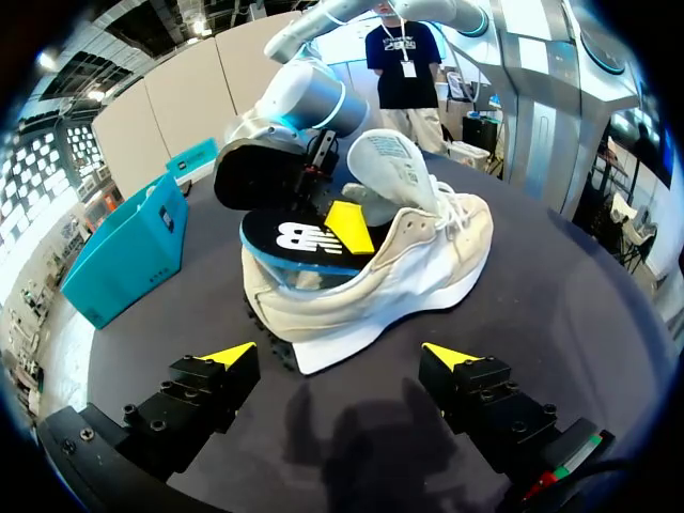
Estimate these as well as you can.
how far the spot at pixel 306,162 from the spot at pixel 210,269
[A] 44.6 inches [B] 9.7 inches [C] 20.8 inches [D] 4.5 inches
[B]

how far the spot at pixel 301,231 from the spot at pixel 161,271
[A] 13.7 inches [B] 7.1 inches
[A]

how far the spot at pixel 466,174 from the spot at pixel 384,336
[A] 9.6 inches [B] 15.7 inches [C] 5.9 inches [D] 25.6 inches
[B]

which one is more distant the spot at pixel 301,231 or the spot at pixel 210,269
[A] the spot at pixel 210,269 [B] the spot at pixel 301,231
[A]

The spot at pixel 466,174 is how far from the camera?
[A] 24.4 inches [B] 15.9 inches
[B]

